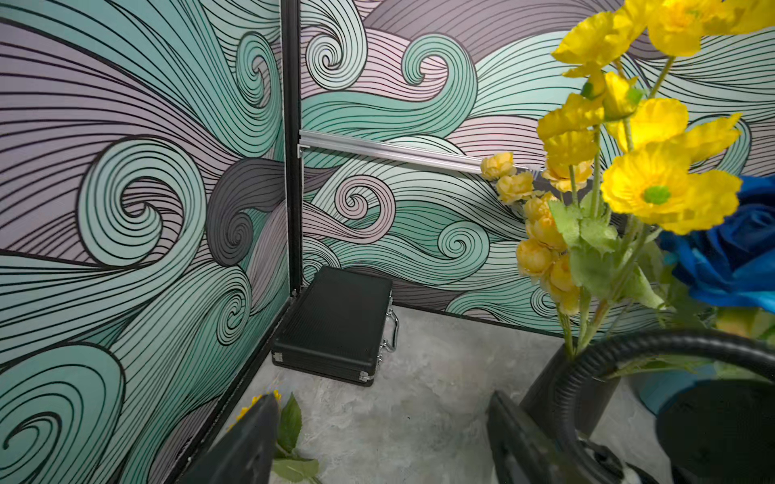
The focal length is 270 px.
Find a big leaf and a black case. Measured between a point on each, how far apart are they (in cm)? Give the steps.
Big leaf: at (566, 214), depth ~ 27.9 cm
Black case: at (329, 343), depth ~ 53.7 cm
Gap across the image ~ 36.2 cm
Depth gap = 53.7 - 27.9 = 25.8 cm
Straight-line distance = sqrt(gap across the image**2 + depth gap**2) = sqrt(36.2**2 + 25.8**2) = 44.5 cm
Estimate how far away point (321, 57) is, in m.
0.58
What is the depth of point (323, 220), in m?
0.75
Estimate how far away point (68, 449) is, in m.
0.27
